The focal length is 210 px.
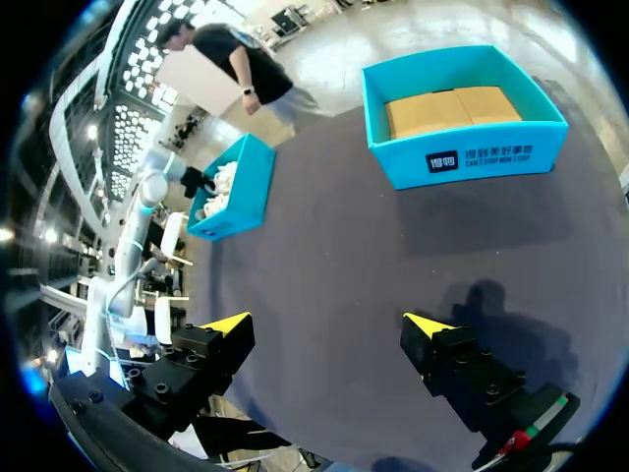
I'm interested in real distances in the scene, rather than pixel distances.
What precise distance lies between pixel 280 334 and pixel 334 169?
0.444 m

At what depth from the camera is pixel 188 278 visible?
2802 millimetres

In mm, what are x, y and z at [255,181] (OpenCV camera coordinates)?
(-232, -192, 608)

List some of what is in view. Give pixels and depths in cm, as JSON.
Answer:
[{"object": "box", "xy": [472, 162], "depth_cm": 27.4}]

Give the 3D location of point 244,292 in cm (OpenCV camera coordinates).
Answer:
(-26.1, 15.7, 59.2)

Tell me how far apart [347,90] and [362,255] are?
232.7cm

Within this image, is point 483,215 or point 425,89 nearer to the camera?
point 483,215

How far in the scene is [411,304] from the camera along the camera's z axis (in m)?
0.332

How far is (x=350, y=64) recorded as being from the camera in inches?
82.53

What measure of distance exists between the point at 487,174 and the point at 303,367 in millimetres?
563

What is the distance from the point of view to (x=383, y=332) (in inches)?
13.54

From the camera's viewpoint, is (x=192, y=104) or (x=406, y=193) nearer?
(x=406, y=193)

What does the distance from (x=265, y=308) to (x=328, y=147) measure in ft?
1.596

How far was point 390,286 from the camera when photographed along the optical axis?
0.362 meters

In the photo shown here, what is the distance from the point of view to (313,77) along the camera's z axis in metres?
2.477

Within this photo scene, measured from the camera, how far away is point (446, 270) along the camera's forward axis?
31.3cm

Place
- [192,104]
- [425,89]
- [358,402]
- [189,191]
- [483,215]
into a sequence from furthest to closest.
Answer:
[192,104] → [189,191] → [425,89] → [358,402] → [483,215]

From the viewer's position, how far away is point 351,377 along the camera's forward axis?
1.142 feet
